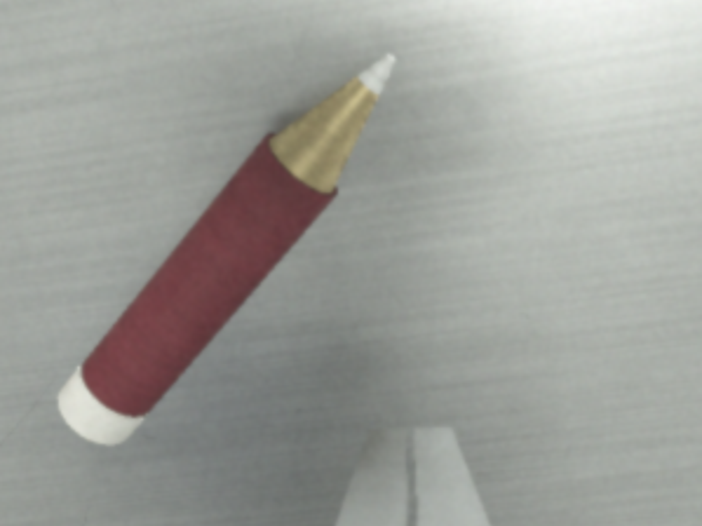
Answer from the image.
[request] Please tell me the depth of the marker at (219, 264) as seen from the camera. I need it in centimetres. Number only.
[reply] 16.9
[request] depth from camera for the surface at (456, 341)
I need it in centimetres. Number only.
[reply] 19.0
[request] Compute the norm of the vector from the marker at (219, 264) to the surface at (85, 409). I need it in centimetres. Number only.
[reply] 4.4
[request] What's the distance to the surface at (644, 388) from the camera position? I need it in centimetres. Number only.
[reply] 19.0
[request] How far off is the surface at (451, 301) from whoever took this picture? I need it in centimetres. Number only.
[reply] 18.6
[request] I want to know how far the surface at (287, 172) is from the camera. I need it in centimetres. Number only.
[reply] 16.1
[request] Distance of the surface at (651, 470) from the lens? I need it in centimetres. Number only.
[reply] 19.7
